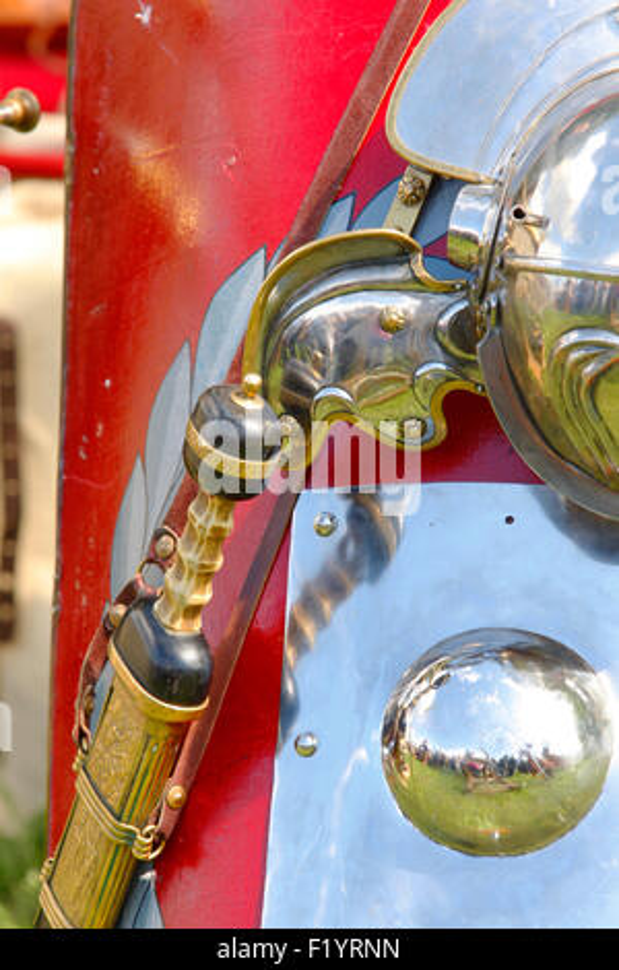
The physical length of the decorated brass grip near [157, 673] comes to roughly 18.5 cm.
